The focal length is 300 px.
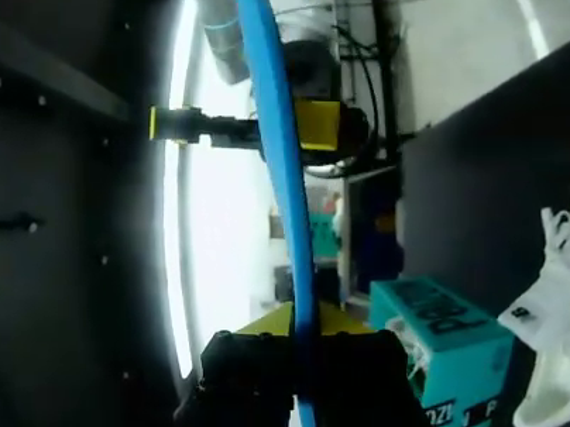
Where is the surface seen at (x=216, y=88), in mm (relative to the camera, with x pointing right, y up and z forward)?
(-815, 1438, 3177)

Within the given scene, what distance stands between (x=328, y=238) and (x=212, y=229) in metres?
1.34

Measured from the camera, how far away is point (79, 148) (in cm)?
244.3

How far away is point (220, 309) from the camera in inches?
134.65

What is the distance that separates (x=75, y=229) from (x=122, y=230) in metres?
0.76

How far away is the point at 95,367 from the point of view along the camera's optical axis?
2415 mm

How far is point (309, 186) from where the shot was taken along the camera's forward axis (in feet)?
10.44

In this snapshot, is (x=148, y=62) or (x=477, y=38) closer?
(x=477, y=38)

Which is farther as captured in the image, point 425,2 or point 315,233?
point 315,233

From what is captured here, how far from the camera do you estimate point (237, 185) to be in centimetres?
324.2

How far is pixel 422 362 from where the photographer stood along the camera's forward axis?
50.7cm

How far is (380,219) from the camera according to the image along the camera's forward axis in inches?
106.98

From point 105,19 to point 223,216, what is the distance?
2.74 metres

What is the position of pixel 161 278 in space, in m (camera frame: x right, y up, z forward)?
(-1.387, -0.741, 3.095)

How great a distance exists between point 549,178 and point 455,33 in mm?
1969

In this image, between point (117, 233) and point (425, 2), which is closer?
point (425, 2)

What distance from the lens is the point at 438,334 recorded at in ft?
1.29

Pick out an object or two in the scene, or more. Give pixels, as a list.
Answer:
- insole (278, 169)
